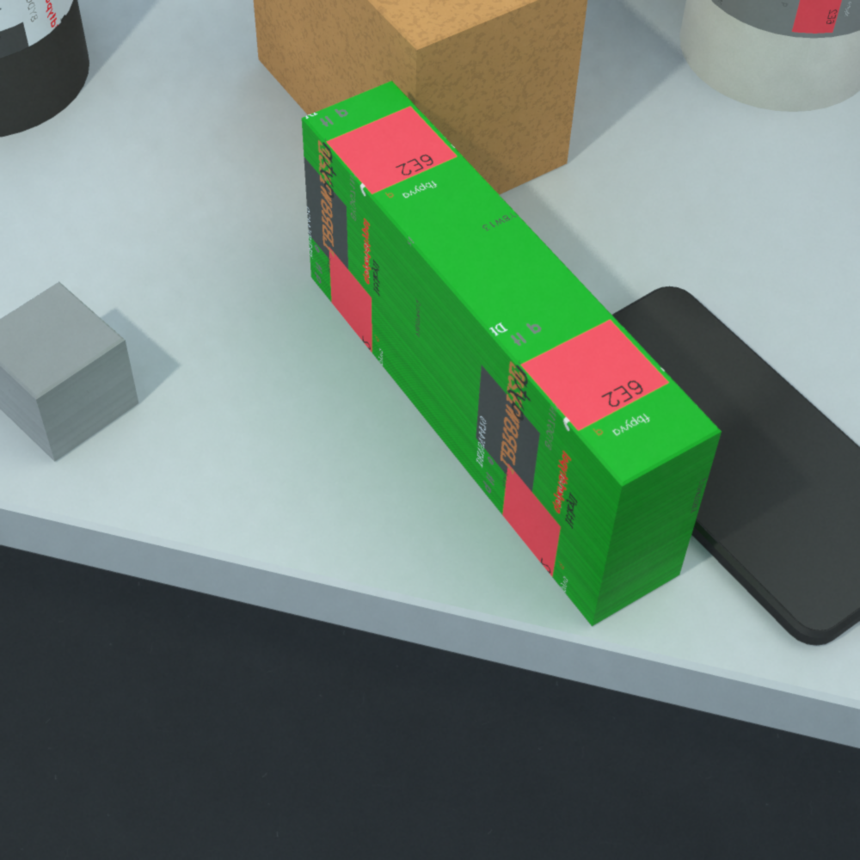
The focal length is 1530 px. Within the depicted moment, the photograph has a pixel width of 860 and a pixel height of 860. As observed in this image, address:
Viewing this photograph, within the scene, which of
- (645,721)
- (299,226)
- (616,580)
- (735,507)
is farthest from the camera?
(645,721)

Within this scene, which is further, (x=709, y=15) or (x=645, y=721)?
(x=645, y=721)

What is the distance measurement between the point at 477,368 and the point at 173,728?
779 mm

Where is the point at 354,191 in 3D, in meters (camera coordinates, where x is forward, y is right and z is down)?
(0.524, -0.026, -0.081)

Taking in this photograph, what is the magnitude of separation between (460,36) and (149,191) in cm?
15.5

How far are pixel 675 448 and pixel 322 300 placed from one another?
191 millimetres

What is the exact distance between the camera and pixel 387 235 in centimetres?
51.6

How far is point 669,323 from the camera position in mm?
582

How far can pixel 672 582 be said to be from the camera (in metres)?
0.523

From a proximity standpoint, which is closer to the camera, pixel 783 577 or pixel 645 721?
pixel 783 577

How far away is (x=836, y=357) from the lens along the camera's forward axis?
1.918 feet

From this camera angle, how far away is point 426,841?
3.781ft

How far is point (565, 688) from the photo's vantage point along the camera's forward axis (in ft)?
4.039

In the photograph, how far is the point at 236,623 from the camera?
126.0 centimetres

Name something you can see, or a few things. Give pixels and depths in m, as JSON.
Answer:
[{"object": "phone", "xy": [764, 470], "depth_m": 0.542}]

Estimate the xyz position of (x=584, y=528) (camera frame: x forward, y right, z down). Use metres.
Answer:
(0.482, 0.048, 0.031)

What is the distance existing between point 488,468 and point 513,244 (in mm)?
79

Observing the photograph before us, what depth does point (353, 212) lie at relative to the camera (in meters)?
0.534
